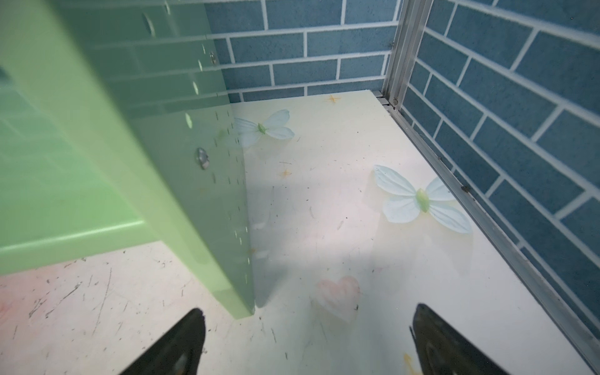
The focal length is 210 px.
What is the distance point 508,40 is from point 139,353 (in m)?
0.435

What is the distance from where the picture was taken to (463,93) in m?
0.293

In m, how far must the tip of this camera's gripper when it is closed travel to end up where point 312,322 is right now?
0.078

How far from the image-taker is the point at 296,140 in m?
0.309

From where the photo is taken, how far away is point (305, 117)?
0.347 meters

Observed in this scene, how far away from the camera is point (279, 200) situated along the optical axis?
23.8 centimetres

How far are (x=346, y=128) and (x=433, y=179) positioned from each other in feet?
0.456

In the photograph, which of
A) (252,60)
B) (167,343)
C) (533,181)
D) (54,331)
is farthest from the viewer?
(252,60)

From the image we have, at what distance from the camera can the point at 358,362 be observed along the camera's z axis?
0.146 meters

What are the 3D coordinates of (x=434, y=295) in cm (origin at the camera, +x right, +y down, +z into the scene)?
(10.6, 7.6, 17.3)

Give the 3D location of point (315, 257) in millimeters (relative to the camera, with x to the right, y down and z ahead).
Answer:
(10, 53, 194)

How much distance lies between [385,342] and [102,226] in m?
0.175

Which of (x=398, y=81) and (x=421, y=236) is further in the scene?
(x=398, y=81)

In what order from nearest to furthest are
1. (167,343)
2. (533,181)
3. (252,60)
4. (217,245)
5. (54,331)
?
(167,343), (217,245), (54,331), (533,181), (252,60)

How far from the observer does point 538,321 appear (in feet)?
0.526

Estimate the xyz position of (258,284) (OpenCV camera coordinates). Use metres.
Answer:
(-0.039, 0.070, 0.179)

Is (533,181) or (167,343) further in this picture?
(533,181)

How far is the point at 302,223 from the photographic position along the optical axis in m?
0.218

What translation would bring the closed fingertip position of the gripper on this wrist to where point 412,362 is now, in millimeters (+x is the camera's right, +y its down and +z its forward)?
(41, 8, -15)

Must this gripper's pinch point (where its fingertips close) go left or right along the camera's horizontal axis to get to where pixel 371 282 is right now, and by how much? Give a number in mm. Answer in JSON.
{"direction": "right", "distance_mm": 57}

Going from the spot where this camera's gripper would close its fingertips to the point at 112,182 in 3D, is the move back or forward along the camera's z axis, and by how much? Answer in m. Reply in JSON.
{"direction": "back", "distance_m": 0.040}

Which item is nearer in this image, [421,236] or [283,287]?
[283,287]

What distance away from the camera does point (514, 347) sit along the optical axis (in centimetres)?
15.0

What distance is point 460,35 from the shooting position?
284mm

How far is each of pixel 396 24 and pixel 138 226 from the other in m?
0.463

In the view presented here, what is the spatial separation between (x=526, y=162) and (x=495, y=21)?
0.153m

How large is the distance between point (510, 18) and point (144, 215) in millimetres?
359
